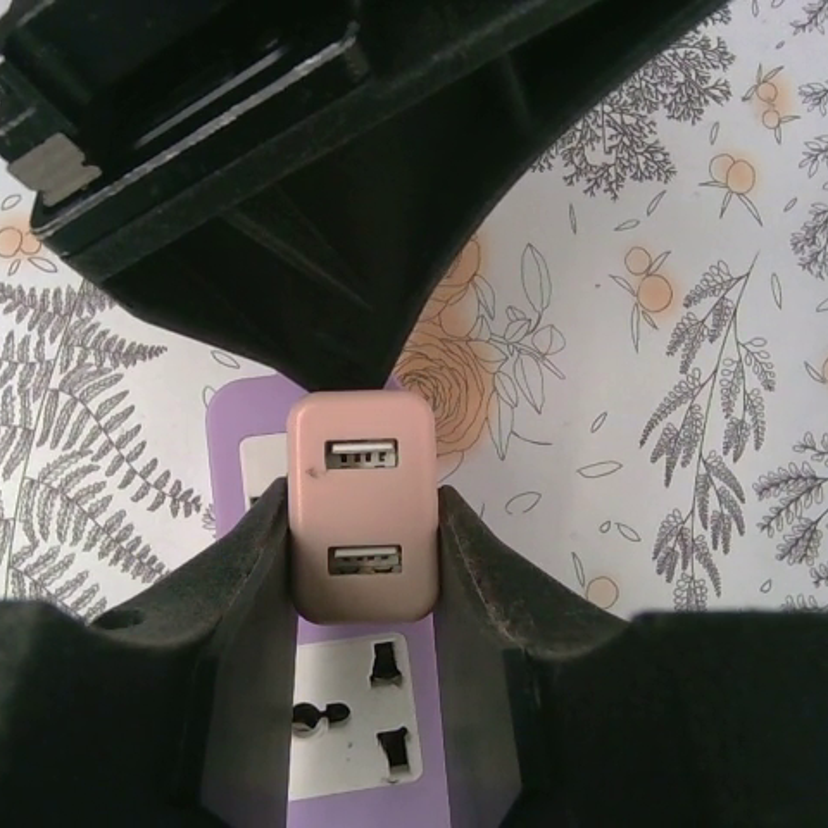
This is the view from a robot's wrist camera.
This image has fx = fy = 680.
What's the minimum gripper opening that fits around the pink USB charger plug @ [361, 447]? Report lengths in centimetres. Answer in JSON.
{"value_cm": 2.6}
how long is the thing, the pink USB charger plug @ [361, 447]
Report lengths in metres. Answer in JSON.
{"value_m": 0.040}
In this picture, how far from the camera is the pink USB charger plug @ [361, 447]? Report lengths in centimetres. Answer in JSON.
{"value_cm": 11.9}
